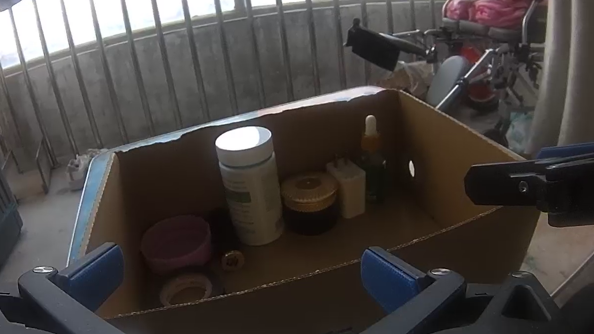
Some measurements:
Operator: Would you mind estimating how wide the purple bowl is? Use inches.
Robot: 2.8 inches
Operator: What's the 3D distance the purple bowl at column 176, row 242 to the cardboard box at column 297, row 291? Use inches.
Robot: 8.1 inches
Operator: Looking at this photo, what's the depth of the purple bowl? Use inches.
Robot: 14.1 inches
